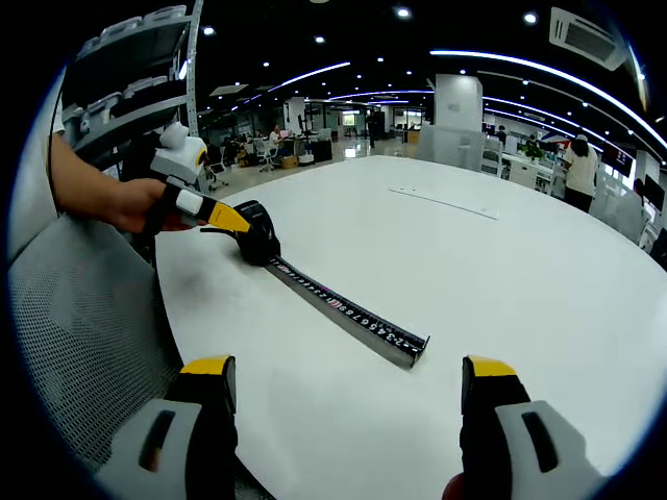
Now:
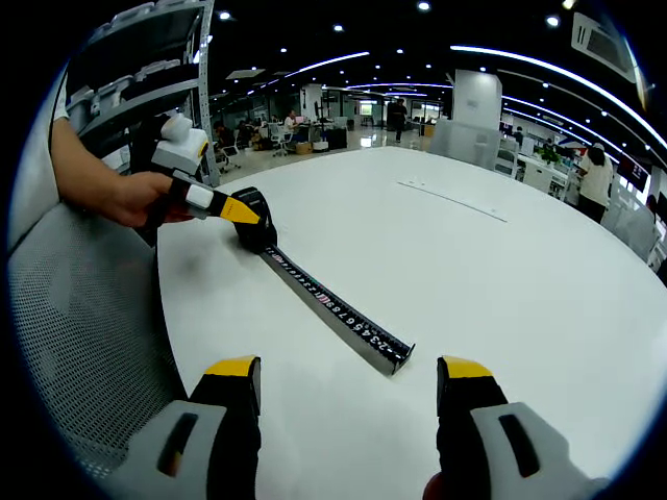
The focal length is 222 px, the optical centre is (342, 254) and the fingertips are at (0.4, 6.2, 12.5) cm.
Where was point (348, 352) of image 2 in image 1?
[366, 352]
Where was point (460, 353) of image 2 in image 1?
[481, 352]
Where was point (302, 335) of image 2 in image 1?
[318, 340]
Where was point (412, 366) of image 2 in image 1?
[429, 357]
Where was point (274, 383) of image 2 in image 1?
[284, 390]
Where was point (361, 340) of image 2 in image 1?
[377, 338]
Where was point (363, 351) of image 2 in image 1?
[380, 349]
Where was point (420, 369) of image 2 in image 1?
[436, 359]
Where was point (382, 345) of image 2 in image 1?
[398, 341]
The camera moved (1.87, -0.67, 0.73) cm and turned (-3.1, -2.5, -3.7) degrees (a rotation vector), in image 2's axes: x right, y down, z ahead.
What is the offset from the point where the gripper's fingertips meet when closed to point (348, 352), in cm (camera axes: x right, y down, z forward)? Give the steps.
In image 1: (366, 352)
Lens distortion: small
With the camera's turn undone = (366, 352) rotated by (3.1, 2.5, 3.7) degrees = (369, 340)
Shift in x = 369 - 348 = 21 px
Pixels from centre = 369 - 342 = 27 px
Depth = (focal length * move right - pixels from centre * move ahead) / shift = (222 * 1.87 - 27 * 0.73) / 21 = (415.14 - 19.71) / 21 = 395.43 / 21 = 18.8 cm
Right of the camera: about 0.6 cm
Down from the camera: about 8.9 cm
From the fingertips = (right, down, depth) - fingertips = (0.6, 8.9, 18.8) - (0.4, 6.2, 12.5) = (0.2, 2.7, 6.3) cm
Between the fingers? no
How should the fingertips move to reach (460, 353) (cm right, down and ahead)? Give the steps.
In image 1: (481, 352)
Lens distortion: too large to triangulate
Depth by eye: about 17.5 cm
Right of the camera: about 11.2 cm
Down from the camera: about 9.4 cm
From the fingertips = (right, down, depth) - fingertips = (11.2, 9.4, 17.5) - (0.4, 6.2, 12.5) = (10.8, 3.2, 5.0) cm
Between the fingers? no
